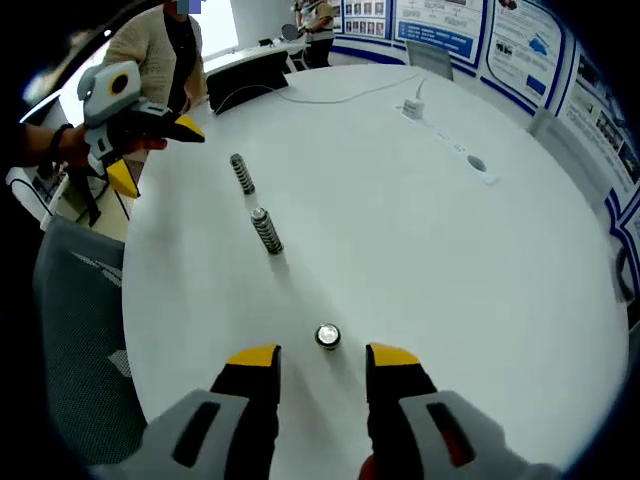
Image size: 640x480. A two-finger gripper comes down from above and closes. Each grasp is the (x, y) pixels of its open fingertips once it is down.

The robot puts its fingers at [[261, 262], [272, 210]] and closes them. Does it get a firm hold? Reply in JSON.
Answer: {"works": true}

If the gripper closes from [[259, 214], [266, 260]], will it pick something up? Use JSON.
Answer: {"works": true}

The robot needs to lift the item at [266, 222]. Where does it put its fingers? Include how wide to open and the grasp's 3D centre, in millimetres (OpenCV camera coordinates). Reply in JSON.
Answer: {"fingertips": [[250, 243], [286, 225]], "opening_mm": 36, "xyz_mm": [-51, -12, 186]}

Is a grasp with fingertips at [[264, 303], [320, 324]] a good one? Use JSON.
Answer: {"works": false, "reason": "finger_hits_object"}

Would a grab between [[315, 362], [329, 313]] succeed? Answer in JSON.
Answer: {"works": true}

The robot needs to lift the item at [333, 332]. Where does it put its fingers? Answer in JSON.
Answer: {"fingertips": [[305, 348], [352, 329]]}

